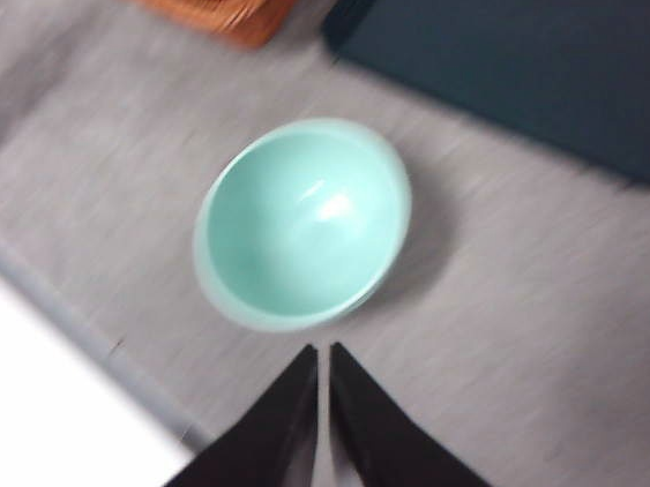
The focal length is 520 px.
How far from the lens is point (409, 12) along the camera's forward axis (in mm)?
384

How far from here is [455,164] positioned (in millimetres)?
336

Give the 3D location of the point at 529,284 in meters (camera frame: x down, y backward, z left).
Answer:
(0.023, -0.297, -0.116)

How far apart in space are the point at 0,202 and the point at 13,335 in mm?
120

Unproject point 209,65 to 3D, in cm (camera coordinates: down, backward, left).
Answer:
(-14.6, -42.3, 9.4)

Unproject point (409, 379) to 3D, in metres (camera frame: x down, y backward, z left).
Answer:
(0.077, -0.296, -0.048)

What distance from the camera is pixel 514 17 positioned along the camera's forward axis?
1.173 feet

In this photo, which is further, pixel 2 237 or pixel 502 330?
pixel 2 237

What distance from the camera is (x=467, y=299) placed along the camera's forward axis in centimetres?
30.4

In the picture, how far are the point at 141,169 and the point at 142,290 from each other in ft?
0.327

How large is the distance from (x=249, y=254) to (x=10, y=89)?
325mm

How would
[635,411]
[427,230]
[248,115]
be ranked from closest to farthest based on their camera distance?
[635,411], [427,230], [248,115]

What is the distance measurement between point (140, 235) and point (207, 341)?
101 millimetres

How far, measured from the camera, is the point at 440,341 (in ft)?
0.982

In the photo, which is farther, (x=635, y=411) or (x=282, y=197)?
(x=282, y=197)

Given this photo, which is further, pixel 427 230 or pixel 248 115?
pixel 248 115

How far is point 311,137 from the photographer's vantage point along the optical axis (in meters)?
0.305

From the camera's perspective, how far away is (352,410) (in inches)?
3.52

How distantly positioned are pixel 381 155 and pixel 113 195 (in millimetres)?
230

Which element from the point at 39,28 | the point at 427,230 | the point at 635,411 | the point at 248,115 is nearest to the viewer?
the point at 635,411

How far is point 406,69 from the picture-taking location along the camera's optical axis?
36.6 centimetres

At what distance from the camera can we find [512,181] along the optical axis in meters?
0.321

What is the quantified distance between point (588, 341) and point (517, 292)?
0.140 ft
